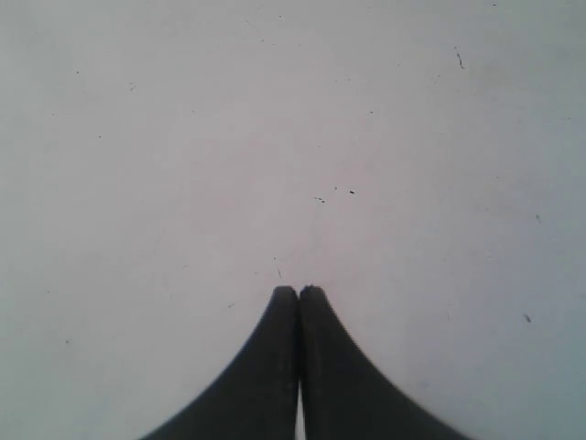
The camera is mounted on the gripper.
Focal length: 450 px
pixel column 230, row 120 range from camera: 412 mm.
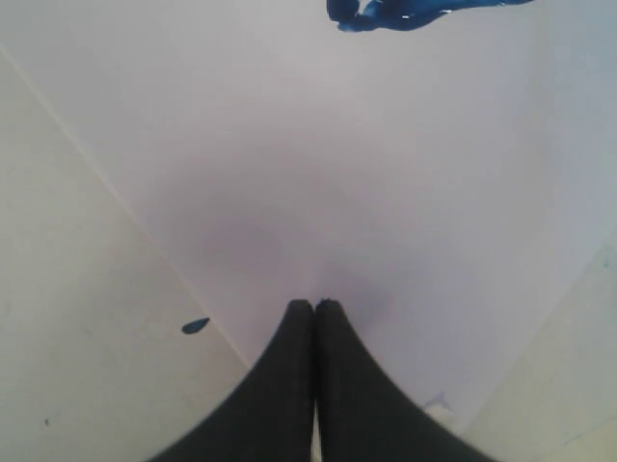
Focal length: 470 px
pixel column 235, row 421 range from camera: 68 mm.
